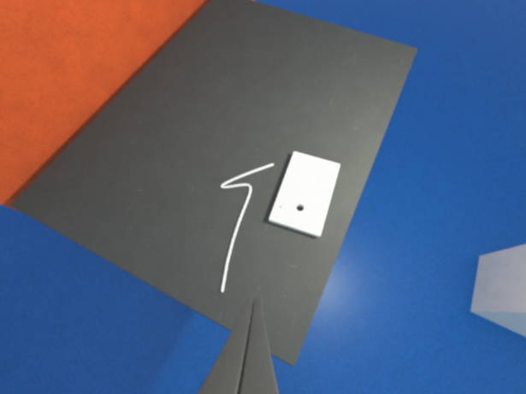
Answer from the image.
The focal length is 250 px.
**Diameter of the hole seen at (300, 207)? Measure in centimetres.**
2

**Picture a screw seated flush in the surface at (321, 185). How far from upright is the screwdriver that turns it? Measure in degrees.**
0

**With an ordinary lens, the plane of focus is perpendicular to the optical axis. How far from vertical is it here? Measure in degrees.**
65

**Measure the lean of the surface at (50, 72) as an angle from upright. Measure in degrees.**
0

